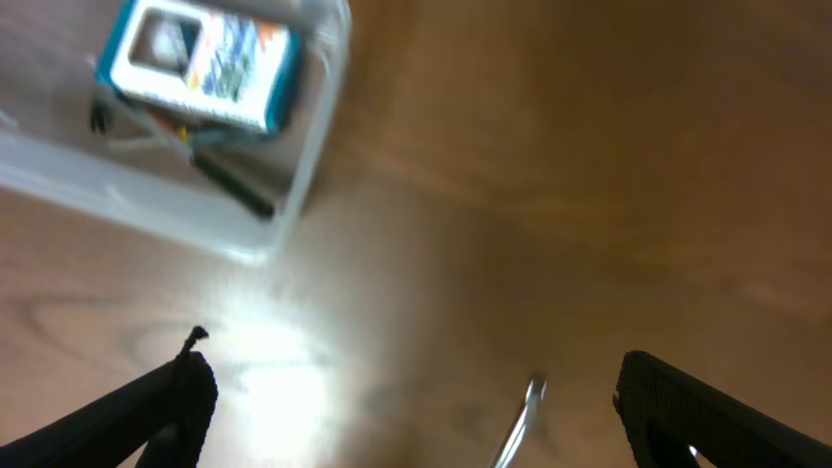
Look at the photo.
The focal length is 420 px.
**Question:** If this image were projected onto a see-through screen, is the container seen at (134, 187) on the right or left for viewers behind the screen?
**Answer:** right

**Question:** Which side of the frame, left or right, is free of the container seen at (134, 187)?
**Answer:** right

